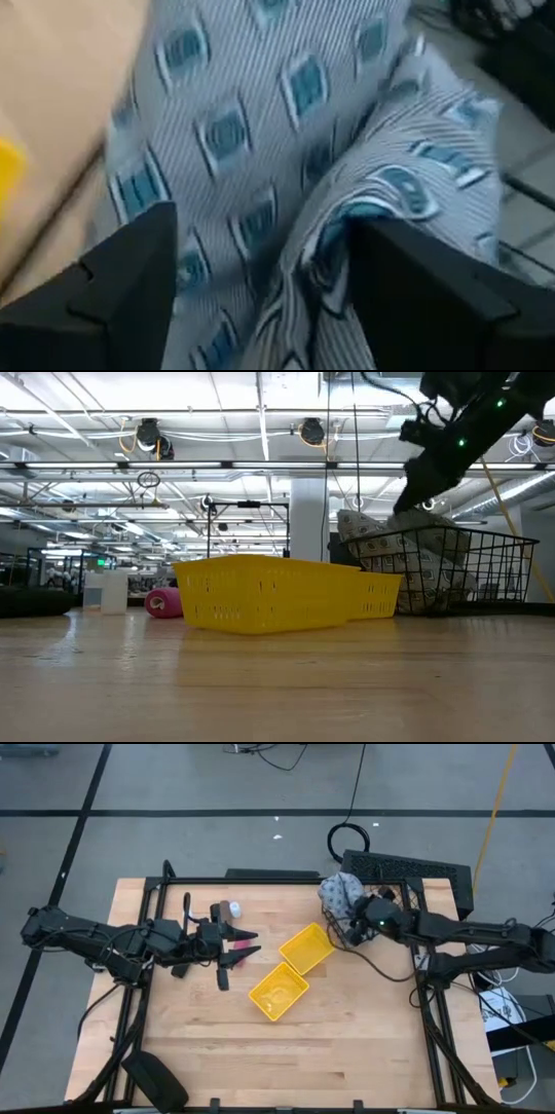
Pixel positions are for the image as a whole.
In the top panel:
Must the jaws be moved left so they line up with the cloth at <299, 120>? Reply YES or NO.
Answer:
NO
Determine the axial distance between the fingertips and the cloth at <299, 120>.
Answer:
roughly 3.7 cm
